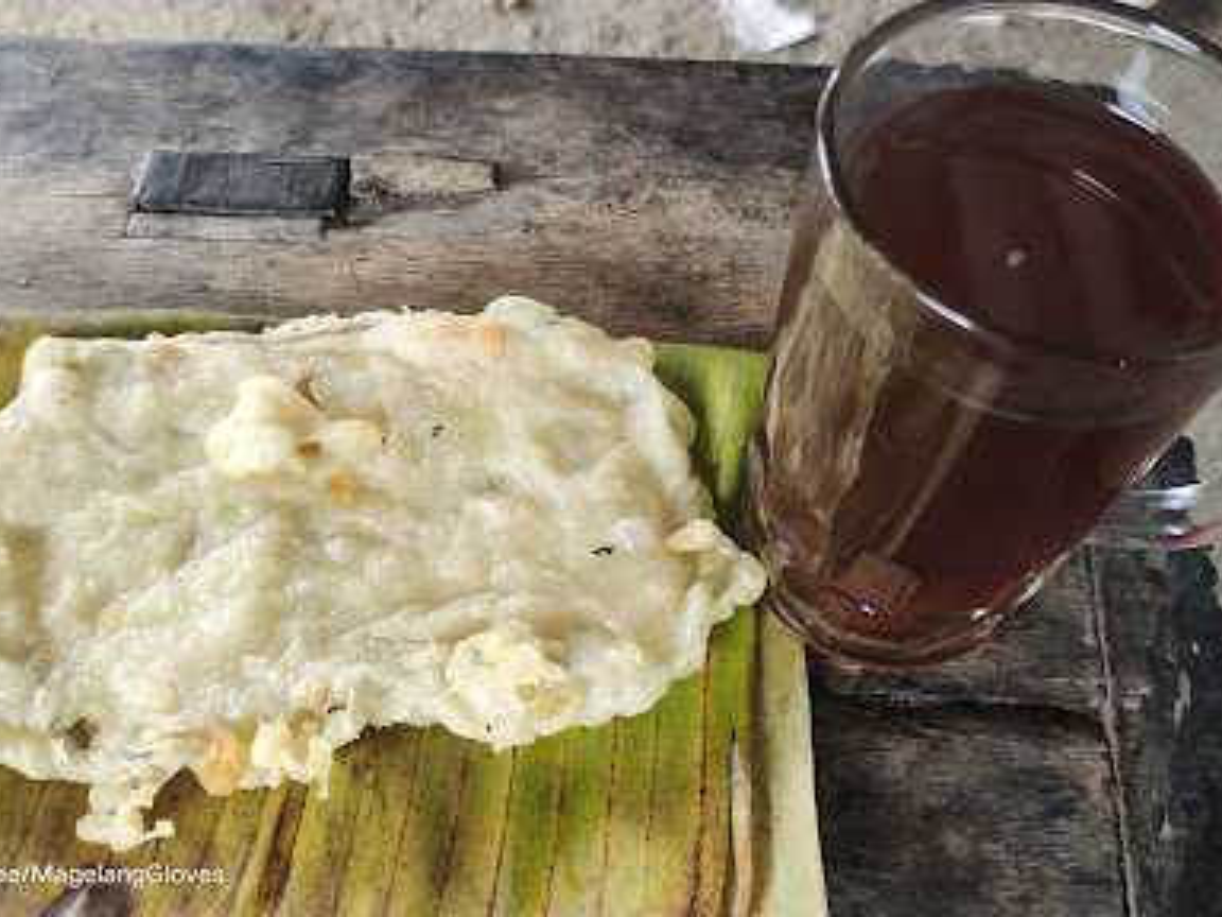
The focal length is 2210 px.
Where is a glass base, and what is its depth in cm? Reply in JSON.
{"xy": [879, 651], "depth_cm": 43.5}
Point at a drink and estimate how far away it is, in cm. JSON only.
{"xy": [953, 402], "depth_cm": 36.6}
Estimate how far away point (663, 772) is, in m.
0.414
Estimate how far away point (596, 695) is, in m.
0.408
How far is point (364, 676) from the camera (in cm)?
40.4
